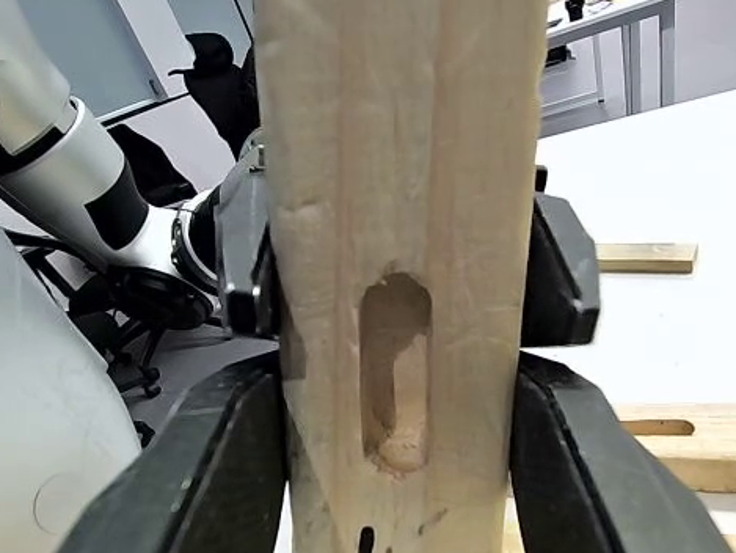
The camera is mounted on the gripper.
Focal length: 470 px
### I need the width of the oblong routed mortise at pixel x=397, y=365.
1.1 centimetres

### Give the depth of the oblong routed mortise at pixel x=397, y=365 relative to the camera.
8.0 centimetres

